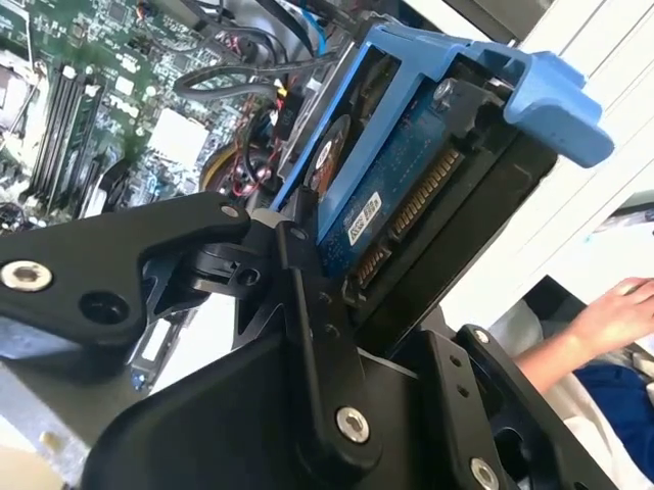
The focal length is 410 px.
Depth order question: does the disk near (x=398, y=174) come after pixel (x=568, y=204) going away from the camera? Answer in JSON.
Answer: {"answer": false}
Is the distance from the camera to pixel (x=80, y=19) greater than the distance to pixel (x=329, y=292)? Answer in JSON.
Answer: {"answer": true}
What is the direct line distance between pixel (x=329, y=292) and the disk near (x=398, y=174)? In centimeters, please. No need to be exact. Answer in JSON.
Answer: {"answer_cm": 4}
